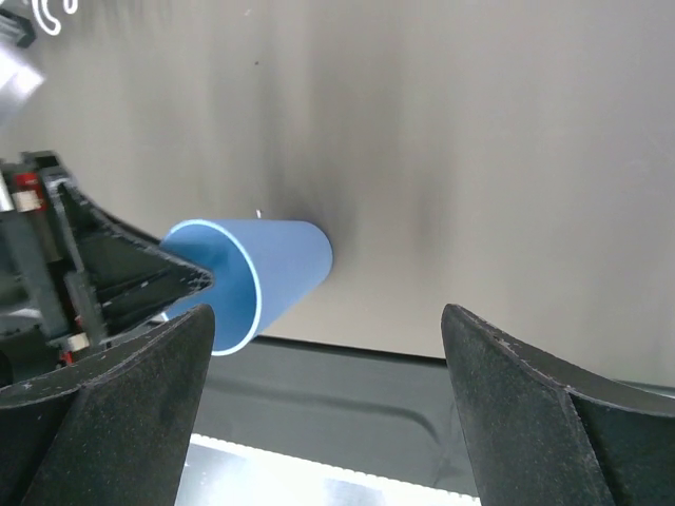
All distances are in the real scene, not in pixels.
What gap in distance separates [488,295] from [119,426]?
292 millimetres

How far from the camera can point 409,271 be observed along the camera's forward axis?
0.344m

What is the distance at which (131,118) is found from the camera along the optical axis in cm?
41.8

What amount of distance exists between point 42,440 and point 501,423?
0.091 m

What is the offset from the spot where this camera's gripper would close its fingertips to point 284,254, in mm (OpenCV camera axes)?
(-32, -21, 129)

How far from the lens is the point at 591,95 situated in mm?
279

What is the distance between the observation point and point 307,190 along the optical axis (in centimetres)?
36.4

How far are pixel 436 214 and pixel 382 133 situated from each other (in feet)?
0.257

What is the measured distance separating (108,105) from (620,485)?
1.636 feet

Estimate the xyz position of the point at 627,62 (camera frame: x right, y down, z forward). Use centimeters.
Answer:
(19.1, -12.8, 26.9)

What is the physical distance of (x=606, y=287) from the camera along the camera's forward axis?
0.295 m

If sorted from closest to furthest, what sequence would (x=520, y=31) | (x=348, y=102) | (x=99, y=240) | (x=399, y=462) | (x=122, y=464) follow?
(x=122, y=464) < (x=99, y=240) < (x=520, y=31) < (x=348, y=102) < (x=399, y=462)

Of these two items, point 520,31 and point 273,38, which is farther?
point 273,38

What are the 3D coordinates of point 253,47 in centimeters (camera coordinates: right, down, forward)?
(-7.3, -18.2, 35.8)

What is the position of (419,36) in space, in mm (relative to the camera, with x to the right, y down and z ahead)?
(62, -167, 310)

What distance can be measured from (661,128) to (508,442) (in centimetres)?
27.8

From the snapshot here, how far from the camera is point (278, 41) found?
34.9 cm

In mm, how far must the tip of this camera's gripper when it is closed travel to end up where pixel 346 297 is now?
220

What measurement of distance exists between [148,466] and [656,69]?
1.138 ft

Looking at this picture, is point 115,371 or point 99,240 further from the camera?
point 99,240

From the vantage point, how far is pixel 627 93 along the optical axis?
10.70 inches

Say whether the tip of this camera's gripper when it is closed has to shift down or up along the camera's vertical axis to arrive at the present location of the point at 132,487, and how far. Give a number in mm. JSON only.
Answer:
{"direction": "down", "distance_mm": 30}

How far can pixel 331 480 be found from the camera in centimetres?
40.3

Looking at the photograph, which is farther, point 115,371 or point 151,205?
point 151,205

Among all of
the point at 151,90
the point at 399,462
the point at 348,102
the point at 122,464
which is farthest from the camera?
the point at 151,90

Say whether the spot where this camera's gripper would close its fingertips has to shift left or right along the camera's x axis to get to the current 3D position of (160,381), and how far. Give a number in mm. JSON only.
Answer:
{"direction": "left", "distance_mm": 40}

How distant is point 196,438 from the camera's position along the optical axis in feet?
1.498
